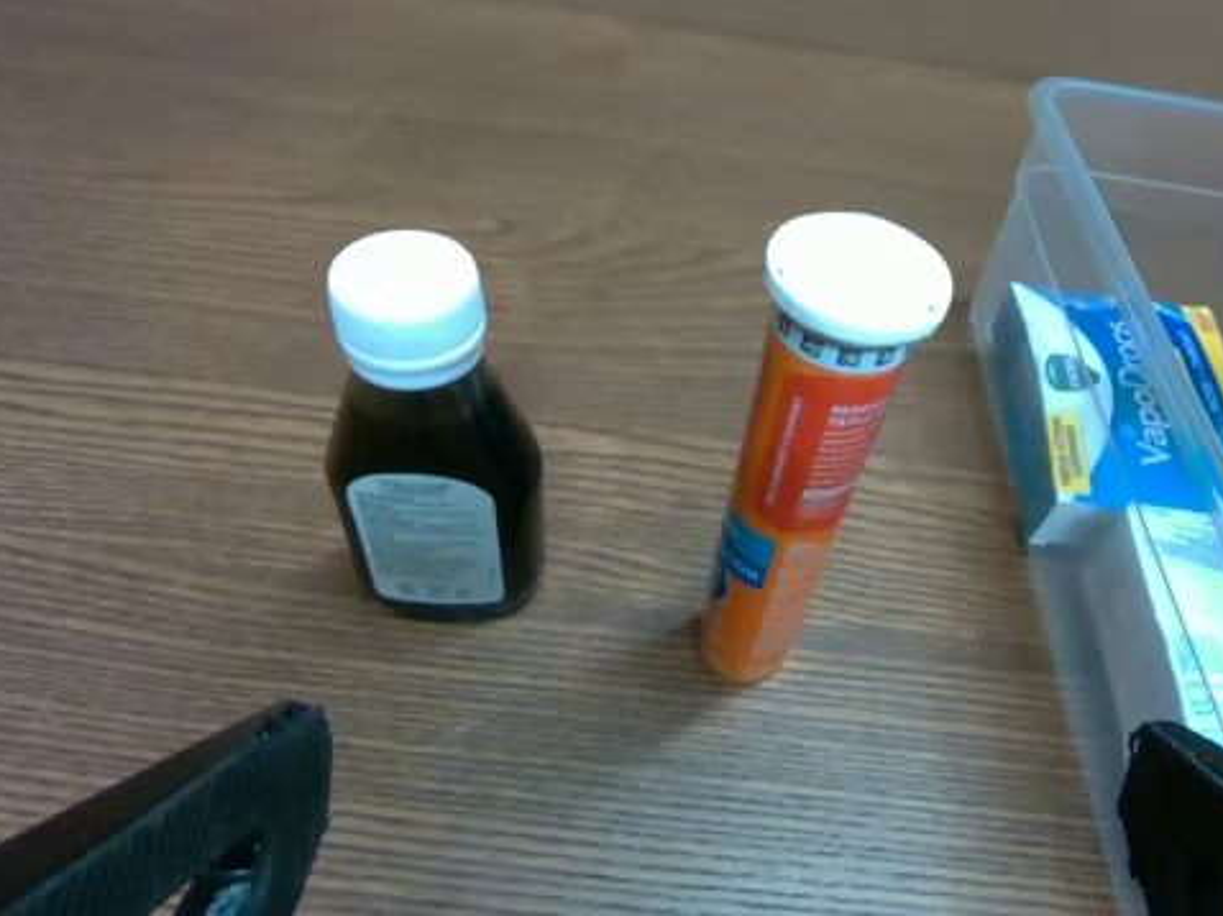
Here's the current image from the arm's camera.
Q1. The brown bottle — how wide is it in reality?
A1. 0.042 metres

